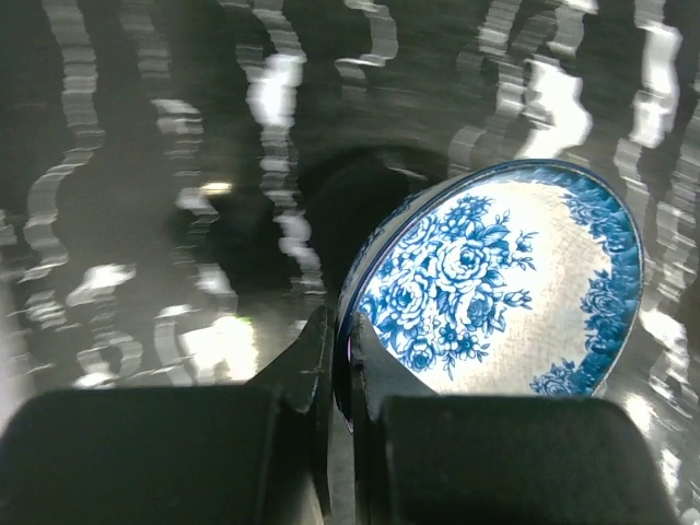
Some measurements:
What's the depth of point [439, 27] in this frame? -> 17.1 cm.
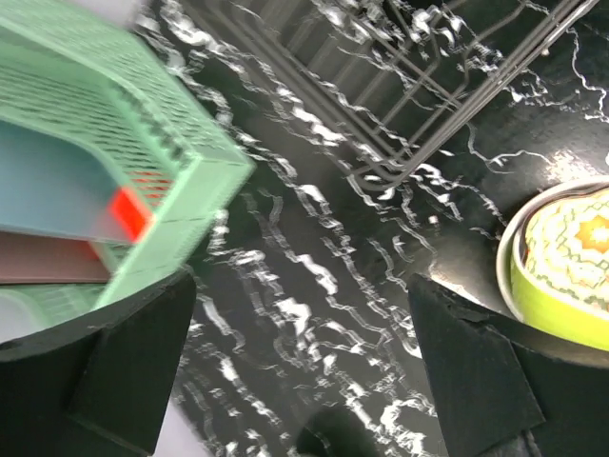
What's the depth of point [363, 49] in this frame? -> 34.7 cm.
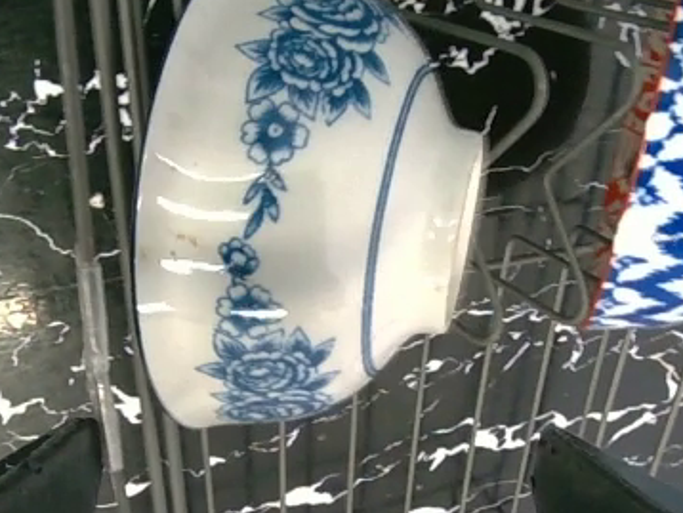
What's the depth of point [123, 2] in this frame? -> 21.9 cm.
